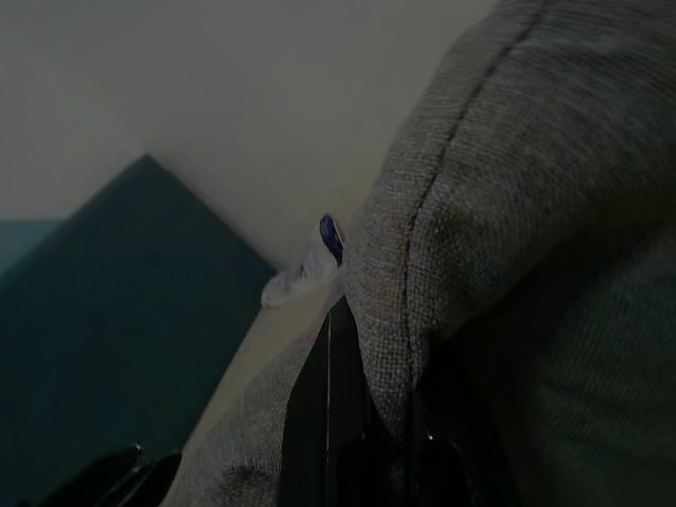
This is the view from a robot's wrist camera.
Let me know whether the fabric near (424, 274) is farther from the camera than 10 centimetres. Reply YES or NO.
NO.
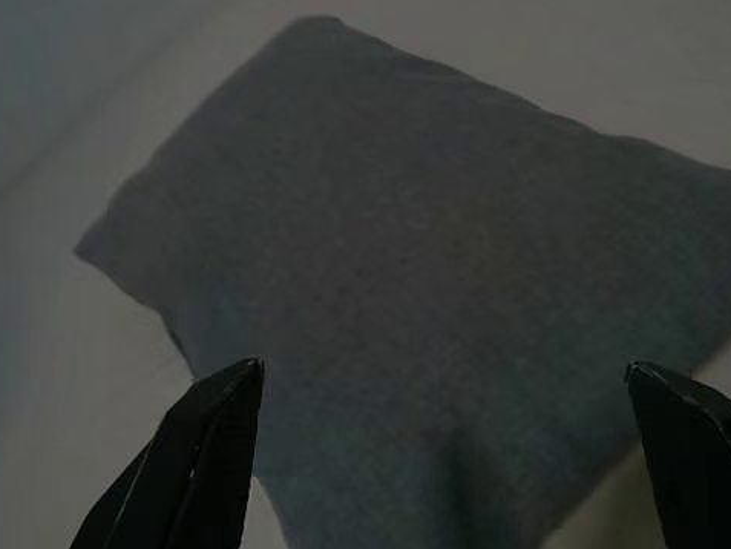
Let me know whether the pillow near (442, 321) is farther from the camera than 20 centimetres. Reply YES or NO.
YES.
